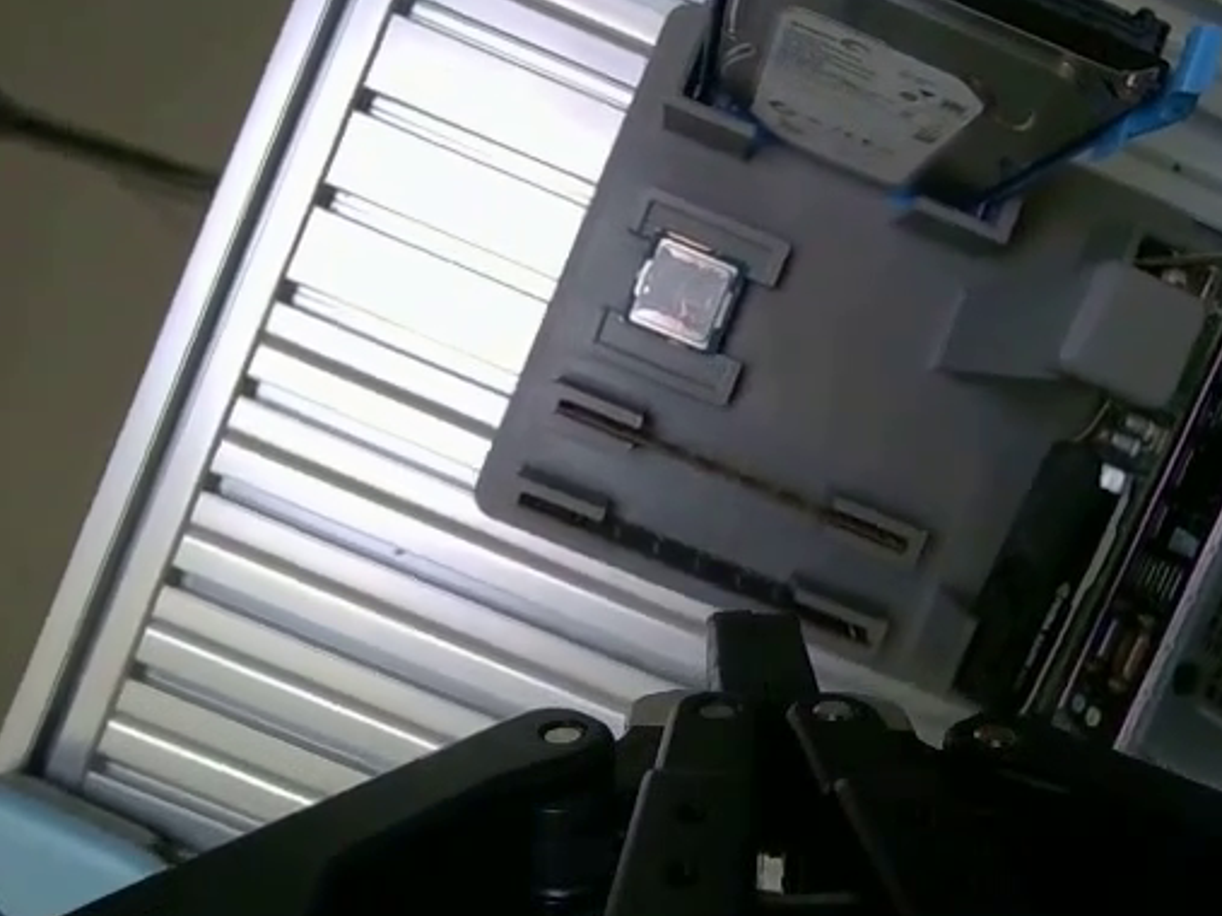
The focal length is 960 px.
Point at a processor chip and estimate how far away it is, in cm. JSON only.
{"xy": [688, 288], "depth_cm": 34.4}
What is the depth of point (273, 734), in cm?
36.9
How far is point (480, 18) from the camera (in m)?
0.358
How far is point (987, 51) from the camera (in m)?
0.218
